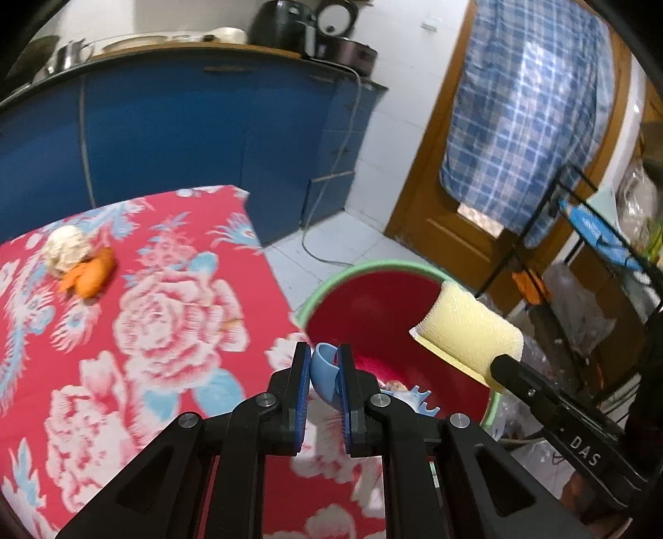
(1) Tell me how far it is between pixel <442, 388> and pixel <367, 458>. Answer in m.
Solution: 0.258
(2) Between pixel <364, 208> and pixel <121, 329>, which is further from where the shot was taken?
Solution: pixel <364, 208>
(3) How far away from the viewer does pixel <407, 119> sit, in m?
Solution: 1.025
